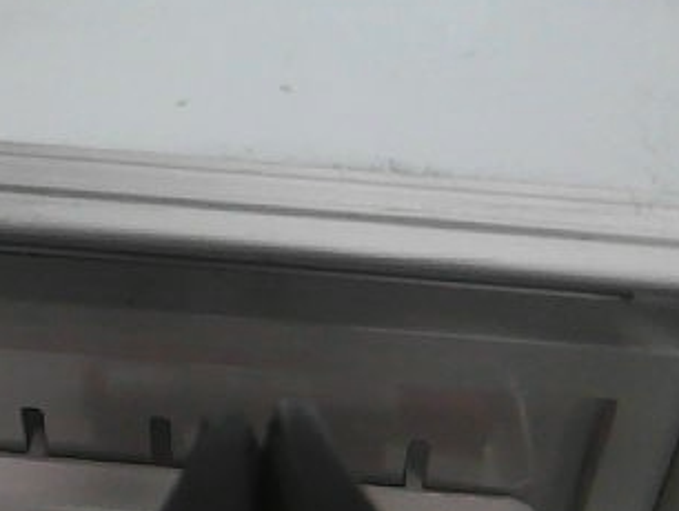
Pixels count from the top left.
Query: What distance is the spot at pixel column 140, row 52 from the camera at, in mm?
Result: 228 mm
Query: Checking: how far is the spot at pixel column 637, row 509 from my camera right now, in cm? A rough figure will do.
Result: 34 cm
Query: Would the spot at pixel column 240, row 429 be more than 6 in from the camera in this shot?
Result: no
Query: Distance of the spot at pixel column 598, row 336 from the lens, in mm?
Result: 284 mm
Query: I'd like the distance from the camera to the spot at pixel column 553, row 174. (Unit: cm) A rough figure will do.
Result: 23 cm
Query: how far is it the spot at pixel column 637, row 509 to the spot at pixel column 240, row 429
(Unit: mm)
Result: 254 mm
